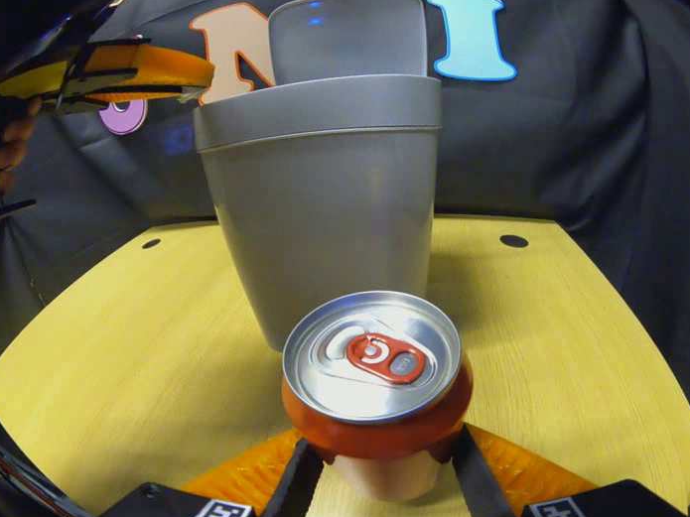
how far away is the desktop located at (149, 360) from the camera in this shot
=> Maybe 13.2 inches.
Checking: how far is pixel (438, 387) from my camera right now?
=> About 3.3 inches from the camera.
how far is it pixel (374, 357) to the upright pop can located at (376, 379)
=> Roughly 0.3 inches in a straight line.
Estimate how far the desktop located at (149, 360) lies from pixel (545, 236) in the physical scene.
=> Around 27.0 inches.
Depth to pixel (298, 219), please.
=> Somewhere near 9.3 inches.
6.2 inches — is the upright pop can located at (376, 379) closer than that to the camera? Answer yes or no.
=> Yes
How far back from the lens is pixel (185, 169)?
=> 25.7 inches.
